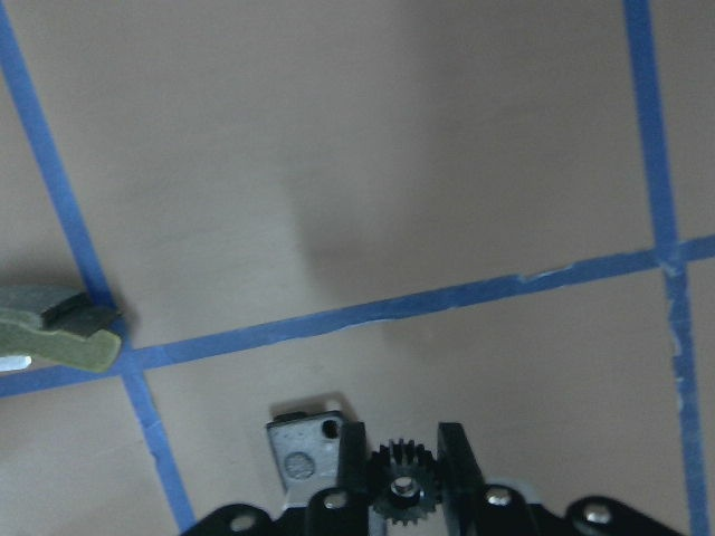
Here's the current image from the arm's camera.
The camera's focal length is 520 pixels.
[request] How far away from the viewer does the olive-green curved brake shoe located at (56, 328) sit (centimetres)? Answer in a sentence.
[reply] The distance between the lens and the olive-green curved brake shoe located at (56, 328) is 19.5 centimetres.
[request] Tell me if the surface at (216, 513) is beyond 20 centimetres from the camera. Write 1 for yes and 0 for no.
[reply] 0
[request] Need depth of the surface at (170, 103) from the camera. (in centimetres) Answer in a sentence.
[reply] The surface at (170, 103) appears at a camera distance of 20.4 centimetres.
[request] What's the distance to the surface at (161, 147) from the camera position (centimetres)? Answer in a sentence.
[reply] In this image, the depth of the surface at (161, 147) is roughly 20.8 centimetres.
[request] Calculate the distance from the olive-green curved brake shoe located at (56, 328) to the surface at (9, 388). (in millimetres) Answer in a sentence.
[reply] The distance separating the olive-green curved brake shoe located at (56, 328) and the surface at (9, 388) is roughly 65 millimetres.
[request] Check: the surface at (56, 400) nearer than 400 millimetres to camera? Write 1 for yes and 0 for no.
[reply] 1
